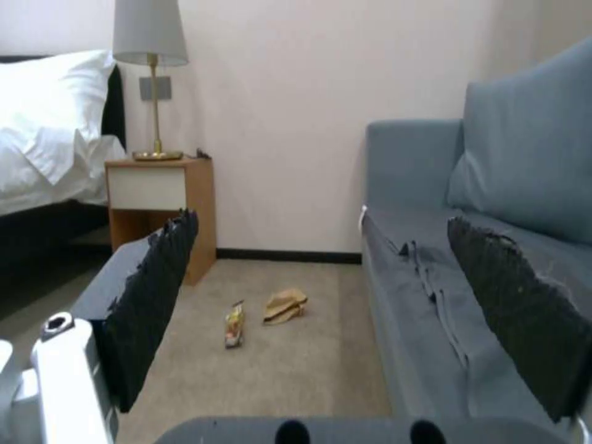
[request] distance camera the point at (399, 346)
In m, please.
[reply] 0.511 meters.
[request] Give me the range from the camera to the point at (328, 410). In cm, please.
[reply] 80.6 centimeters.
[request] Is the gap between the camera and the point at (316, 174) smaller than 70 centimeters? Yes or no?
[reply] No.
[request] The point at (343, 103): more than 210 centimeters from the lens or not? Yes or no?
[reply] No.
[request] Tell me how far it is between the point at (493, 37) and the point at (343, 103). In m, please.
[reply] 0.740 meters.
